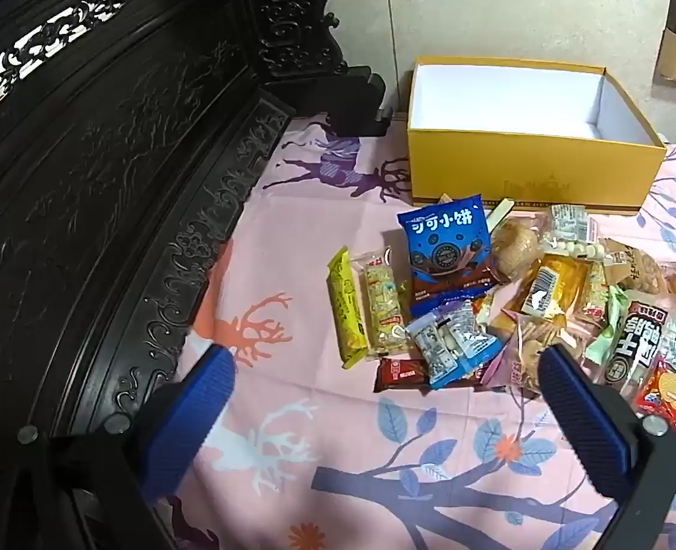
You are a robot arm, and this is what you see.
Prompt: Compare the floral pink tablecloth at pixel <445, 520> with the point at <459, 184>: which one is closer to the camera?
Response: The floral pink tablecloth at pixel <445, 520>

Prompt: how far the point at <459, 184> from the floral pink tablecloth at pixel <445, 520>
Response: Approx. 14.3 inches

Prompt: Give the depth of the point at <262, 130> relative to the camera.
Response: Approx. 20.2 inches

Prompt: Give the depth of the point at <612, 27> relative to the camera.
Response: Approx. 14.4 inches

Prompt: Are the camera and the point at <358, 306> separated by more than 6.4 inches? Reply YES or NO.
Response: YES

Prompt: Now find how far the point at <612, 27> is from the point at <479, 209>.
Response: Approx. 16.8 inches

